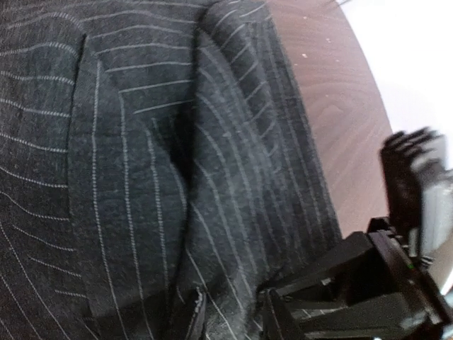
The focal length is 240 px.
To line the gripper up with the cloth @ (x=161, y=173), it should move 0.033 m to the left and 0.046 m up.
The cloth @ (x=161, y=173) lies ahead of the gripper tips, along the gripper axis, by 0.032 m.
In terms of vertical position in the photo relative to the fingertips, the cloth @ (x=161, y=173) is further up.
